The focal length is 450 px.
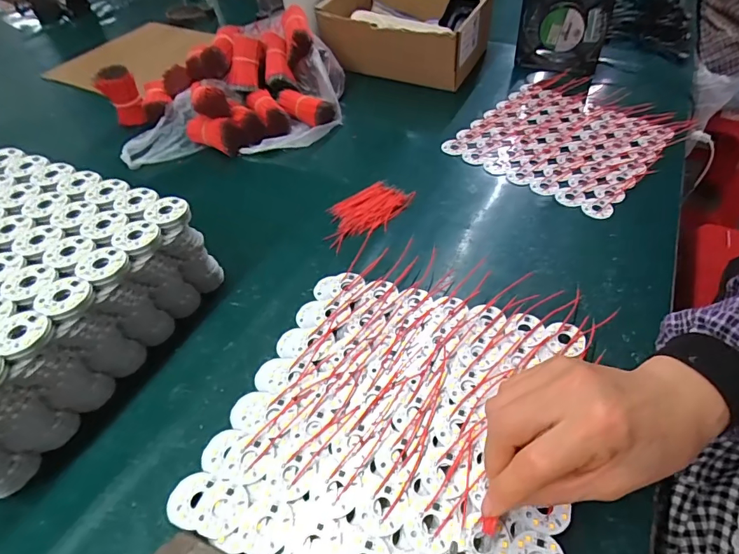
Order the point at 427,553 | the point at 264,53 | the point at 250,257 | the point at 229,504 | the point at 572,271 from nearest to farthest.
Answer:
the point at 427,553
the point at 229,504
the point at 572,271
the point at 250,257
the point at 264,53

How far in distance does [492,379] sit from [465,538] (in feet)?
0.337

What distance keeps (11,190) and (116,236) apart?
0.119 metres

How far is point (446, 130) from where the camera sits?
1.837 ft

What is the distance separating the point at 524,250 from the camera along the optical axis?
418 mm

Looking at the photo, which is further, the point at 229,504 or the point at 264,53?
the point at 264,53

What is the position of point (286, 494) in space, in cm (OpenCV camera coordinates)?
(-4.9, 13.4, 28.6)

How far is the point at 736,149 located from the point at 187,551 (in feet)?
4.532

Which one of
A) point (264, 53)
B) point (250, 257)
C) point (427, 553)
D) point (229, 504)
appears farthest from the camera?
point (264, 53)

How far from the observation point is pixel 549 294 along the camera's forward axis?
14.64 inches

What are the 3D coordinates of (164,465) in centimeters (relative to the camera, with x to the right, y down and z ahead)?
(-13.6, 12.7, 32.1)

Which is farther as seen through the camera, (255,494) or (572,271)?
(572,271)

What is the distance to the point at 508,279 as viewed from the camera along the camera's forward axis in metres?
0.397

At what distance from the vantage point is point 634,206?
439mm

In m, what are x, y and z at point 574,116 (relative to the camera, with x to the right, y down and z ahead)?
(0.269, -0.210, 0.554)

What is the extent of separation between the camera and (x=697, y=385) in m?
0.240

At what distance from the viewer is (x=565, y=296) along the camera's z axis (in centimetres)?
36.6

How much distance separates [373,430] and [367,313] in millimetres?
98

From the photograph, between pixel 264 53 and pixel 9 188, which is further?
pixel 264 53

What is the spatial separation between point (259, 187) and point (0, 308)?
10.68 inches

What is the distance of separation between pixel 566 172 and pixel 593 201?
52mm

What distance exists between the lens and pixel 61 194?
38.5 centimetres

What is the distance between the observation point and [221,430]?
0.333m
